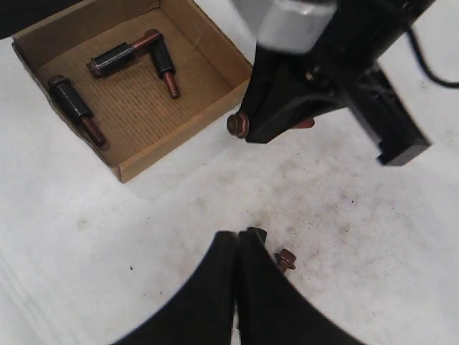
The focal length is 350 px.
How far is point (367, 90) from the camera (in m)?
0.18
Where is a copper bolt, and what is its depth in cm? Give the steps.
Position in the image: (285, 259)
Edges: (281, 250), (289, 269)
Apparent span = √((289 − 281)² + (269 − 250)²) = 21 px
Physical span ≈ 1.7 cm
Depth = focal length × physical span ÷ apparent span = 350 × 1.7 ÷ 21 = 28.3 cm
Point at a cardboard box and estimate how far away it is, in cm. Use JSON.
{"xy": [144, 123], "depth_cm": 33.7}
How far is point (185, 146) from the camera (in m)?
0.34
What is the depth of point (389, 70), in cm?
42.6
